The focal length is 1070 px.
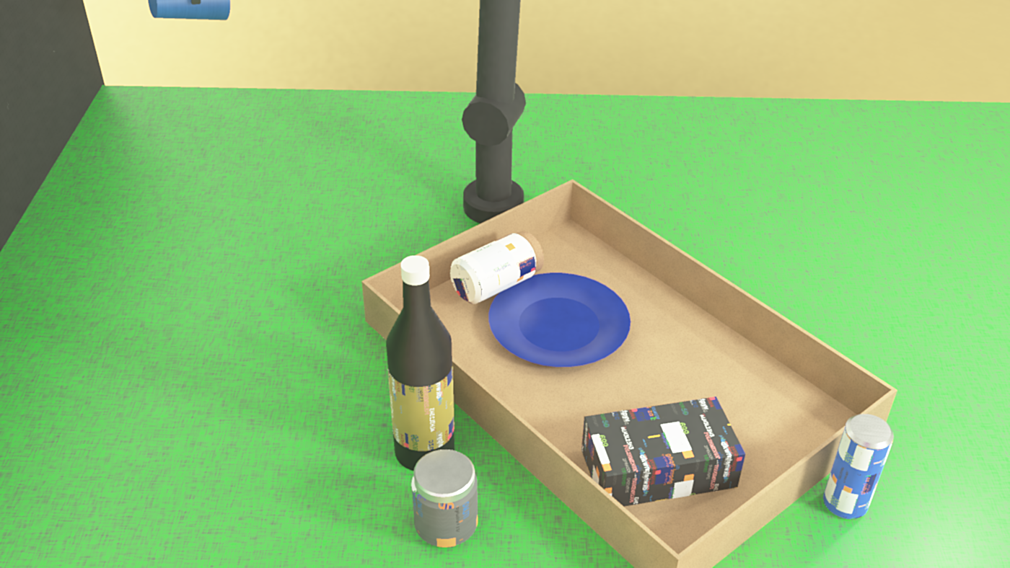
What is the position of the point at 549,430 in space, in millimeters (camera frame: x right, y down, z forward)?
(57, 189, 1379)

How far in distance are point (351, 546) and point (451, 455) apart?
16.0cm

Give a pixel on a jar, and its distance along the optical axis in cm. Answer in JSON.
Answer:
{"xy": [496, 267], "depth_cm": 151.5}

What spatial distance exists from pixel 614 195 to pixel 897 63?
2486 millimetres

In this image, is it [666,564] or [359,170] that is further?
[359,170]

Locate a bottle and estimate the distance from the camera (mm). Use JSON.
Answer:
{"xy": [419, 371], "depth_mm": 1215}

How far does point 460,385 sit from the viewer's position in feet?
4.537

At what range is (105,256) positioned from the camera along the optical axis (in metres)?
1.647

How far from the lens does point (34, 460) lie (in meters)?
1.333

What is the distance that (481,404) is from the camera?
135.9cm

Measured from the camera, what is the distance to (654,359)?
1.484m

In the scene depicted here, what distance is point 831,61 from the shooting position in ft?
12.644

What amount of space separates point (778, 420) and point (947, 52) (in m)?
3.003

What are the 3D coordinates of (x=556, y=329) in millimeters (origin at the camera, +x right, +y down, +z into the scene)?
(73, 65, 1522)

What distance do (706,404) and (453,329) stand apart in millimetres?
387

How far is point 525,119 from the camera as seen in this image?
1974 mm

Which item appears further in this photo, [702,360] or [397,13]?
[397,13]

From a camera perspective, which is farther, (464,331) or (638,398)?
(464,331)

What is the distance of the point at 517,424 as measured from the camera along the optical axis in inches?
51.32
